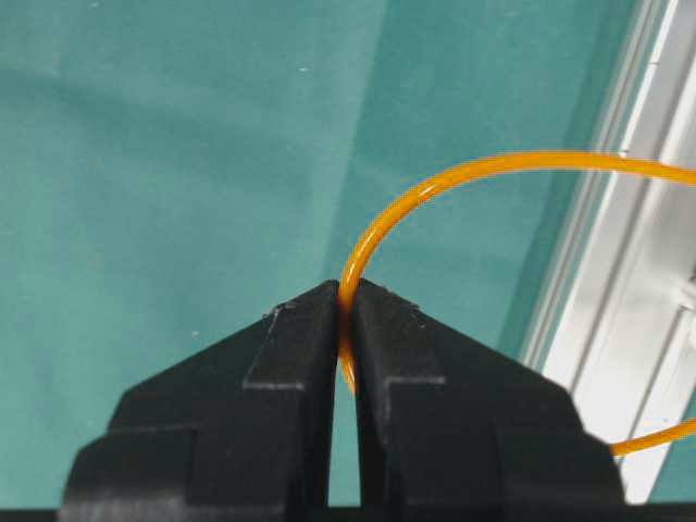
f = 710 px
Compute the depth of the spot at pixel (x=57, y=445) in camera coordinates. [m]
~0.312 m.
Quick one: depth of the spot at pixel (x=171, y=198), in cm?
~27.9 cm.
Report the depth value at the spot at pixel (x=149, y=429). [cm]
~7.5 cm.
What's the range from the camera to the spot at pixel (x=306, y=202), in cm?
~28.1 cm.
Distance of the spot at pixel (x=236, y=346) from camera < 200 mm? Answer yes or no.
Yes.
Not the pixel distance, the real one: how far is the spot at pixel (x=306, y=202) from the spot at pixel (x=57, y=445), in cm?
~15.6 cm.
